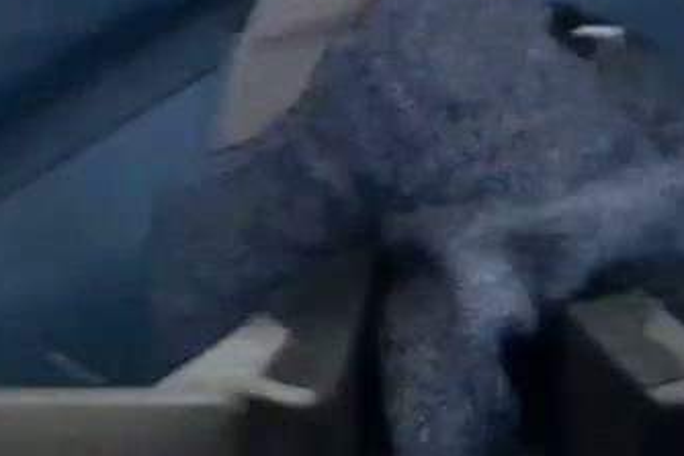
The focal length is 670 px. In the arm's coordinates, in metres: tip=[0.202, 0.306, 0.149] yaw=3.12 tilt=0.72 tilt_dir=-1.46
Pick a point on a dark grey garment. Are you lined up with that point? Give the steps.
Dark grey garment: pixel (484, 209)
Spot straight below the gripper: (447, 260)
Gap right in the image ≈ 0.005 m
Gap up in the image ≈ 0.002 m
Image right, in the arm's axes = (cos(yaw), sin(yaw)) = (cos(3.12), sin(3.12)) = (-1.000, 0.022)
Image up, in the arm's axes = (-sin(yaw), cos(yaw)) = (-0.022, -1.000)
Move = gap right × image right + gap up × image up = 0.005 × (-1.000, 0.022) + 0.002 × (-0.022, -1.000) = (-0.005, -0.002) m
New position = tip + move = (0.202, 0.306) + (-0.005, -0.002) = (0.197, 0.304) m
Distance to move = √((-0.005)² + (-0.002)²) = 0.005 m
Lined up (within 0.02 m)? 0.005 < 0.02, so yes
